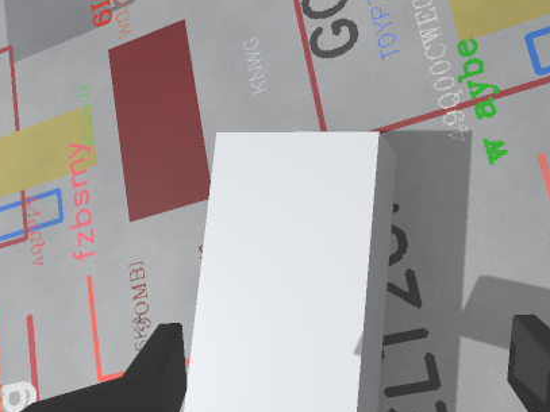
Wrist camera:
Could you check which is nearer to the camera, the spot at <68, 89> or the block at <291, 299>?
[1] the block at <291, 299> [2] the spot at <68, 89>
Answer: 1
Determine the distance from the block at <291, 299> to the spot at <160, 181>.
[1] 5 centimeters [2] 8 centimeters
Answer: 2
Find the real distance, not the image one, between the spot at <253, 18> and the spot at <230, 68>. [cm]
Answer: 2 centimeters
How far off is the spot at <141, 39> from whoever took this picture?
[1] 42 centimeters [2] 77 centimeters [3] 23 centimeters
Answer: 3
How far away does the spot at <230, 68> sit from the point where this was shot?
[1] 45 centimeters [2] 10 centimeters [3] 21 centimeters [4] 96 centimeters
Answer: 3
I need to know if the spot at <376, 287> is closer than 10 centimeters to the camera.
[1] No [2] Yes
Answer: 1
Please report the distance between the lens and the spot at <160, 181>.
[1] 12 centimeters [2] 22 centimeters [3] 7 centimeters
Answer: 2
